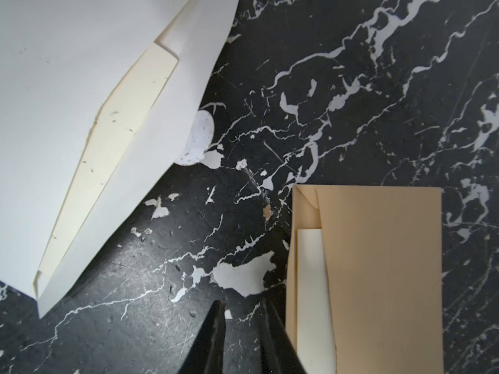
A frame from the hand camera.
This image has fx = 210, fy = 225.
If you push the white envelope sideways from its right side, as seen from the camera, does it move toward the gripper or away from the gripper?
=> away from the gripper
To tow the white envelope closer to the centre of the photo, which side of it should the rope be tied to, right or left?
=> right
